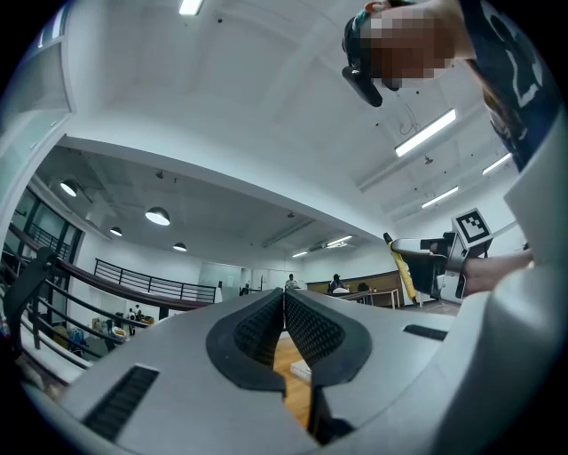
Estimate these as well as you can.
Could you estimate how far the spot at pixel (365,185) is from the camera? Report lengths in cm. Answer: 296.4
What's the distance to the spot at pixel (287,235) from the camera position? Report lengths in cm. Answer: 523.1
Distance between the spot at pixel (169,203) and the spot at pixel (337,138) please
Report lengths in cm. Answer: 480.0
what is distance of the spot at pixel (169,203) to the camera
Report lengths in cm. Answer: 331.3
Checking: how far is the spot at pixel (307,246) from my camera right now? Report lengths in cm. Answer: 629.1
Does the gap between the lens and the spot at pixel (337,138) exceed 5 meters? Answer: No
